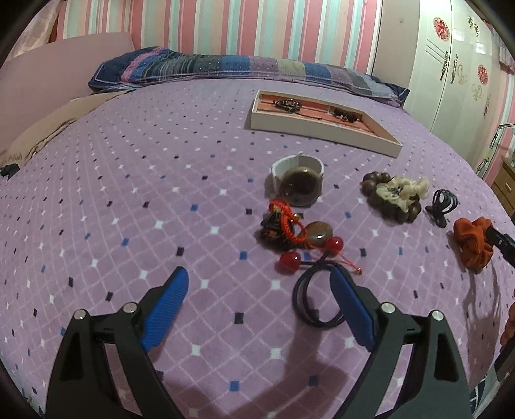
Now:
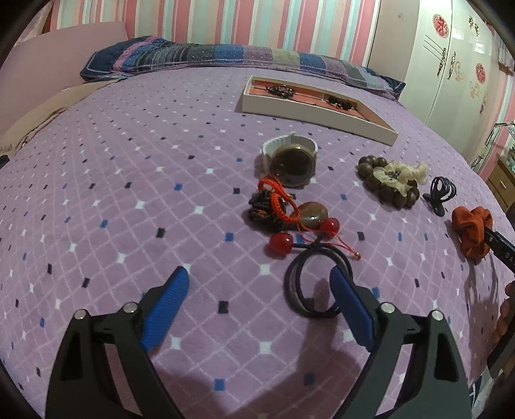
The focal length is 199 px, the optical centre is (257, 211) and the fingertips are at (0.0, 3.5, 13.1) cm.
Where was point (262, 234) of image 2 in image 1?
[273, 253]
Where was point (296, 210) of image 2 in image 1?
[303, 230]
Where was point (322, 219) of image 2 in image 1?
[327, 237]
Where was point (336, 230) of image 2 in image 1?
[340, 248]
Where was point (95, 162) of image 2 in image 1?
[110, 179]
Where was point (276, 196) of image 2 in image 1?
[286, 218]
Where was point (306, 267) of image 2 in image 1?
[312, 282]
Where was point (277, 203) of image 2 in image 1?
[286, 225]
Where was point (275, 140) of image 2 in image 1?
[284, 160]
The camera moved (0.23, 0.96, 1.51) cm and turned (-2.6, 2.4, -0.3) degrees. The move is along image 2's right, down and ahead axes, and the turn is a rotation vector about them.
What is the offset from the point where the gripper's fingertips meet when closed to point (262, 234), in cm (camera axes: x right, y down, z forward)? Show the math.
Match in image 1: (273, 253)
Lens distortion: small
With the camera's turn undone = (273, 253) rotated by (2.6, -2.4, 0.3) degrees = (264, 244)
Parallax in y = 244 - 234 = 10 px
Pixels from centre = 244 - 211 = 33 px
Depth = (focal length · move down - pixels from centre · move ahead) / parallax = (199 · 0.96 - 33 · 1.51) / 10 = (191.04 - 49.83) / 10 = 141.21 / 10 = 14.1 cm
Right of the camera = (x - centre x) · depth / focal length = (262 - 257) · 14.1 / 199 = 0.4 cm
Down from the camera = (y - centre y) · depth / focal length = (234 - 211) · 14.1 / 199 = 1.6 cm
Offset = (right, down, depth) - fingertips = (0.4, 1.6, 14.1) - (0.0, 3.5, 13.1) = (0.4, -1.9, 1.0) cm
Between the fingers? maybe
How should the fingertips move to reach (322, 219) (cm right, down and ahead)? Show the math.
Match in image 1: (327, 237)
Lens distortion: small
With the camera's turn undone = (327, 237) rotated by (2.6, -2.4, 0.3) degrees = (317, 228)
Parallax in y = 228 - 219 = 9 px, too small to triangulate
Estimated depth ≈ 14.9 cm
Right of the camera = (x - centre x) · depth / focal length = (322 - 257) · 14.9 / 199 = 4.9 cm
Down from the camera = (y - centre y) · depth / focal length = (219 - 211) · 14.9 / 199 = 0.6 cm
Offset = (right, down, depth) - fingertips = (4.9, 0.6, 14.9) - (0.0, 3.5, 13.1) = (4.9, -2.9, 1.8) cm
Between the fingers? no
